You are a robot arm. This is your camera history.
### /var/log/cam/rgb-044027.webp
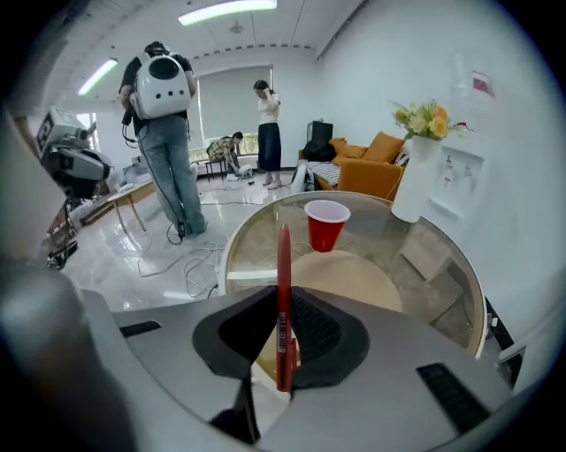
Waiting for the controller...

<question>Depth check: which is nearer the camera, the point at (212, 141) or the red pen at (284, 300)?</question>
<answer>The red pen at (284, 300).</answer>
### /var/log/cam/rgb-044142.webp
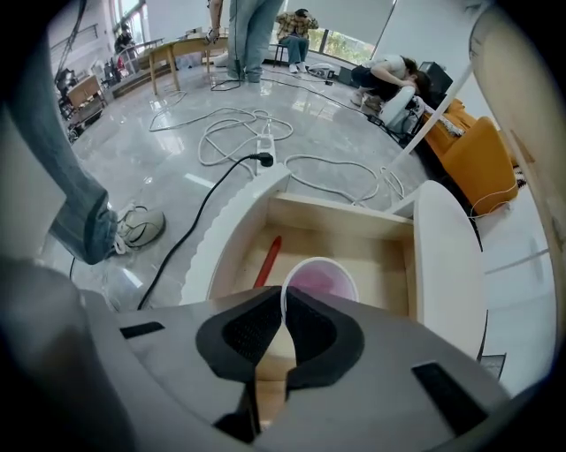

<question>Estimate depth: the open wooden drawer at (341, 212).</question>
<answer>0.16m.</answer>
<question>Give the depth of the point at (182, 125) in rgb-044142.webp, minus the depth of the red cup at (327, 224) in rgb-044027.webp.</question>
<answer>0.24m.</answer>
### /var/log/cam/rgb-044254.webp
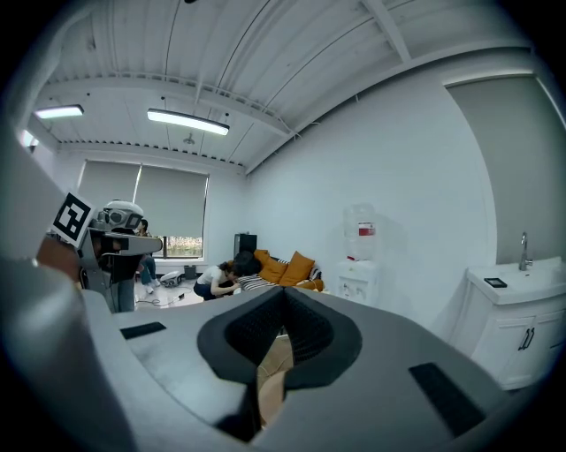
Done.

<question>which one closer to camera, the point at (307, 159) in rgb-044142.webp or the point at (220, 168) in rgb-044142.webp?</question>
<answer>The point at (220, 168) in rgb-044142.webp.</answer>
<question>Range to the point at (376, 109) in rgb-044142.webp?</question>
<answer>1.02m.</answer>
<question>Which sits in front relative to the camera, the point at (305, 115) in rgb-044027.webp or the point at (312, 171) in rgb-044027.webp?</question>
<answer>The point at (312, 171) in rgb-044027.webp.</answer>
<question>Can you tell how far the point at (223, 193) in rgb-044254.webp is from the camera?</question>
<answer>3.14m.</answer>
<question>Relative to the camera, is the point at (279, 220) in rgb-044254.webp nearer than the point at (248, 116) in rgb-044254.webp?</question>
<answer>No.</answer>
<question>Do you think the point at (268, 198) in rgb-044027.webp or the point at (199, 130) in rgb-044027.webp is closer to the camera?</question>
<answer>The point at (268, 198) in rgb-044027.webp.</answer>
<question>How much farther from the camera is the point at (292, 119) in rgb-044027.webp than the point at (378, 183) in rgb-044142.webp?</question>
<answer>2.05m.</answer>
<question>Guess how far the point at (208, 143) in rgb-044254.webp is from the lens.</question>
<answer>2.31m.</answer>
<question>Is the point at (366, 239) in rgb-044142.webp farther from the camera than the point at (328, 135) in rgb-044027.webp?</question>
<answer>No.</answer>
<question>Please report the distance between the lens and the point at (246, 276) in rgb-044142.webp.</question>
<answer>0.17m.</answer>
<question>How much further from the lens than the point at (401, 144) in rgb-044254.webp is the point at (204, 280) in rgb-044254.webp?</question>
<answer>0.62m.</answer>
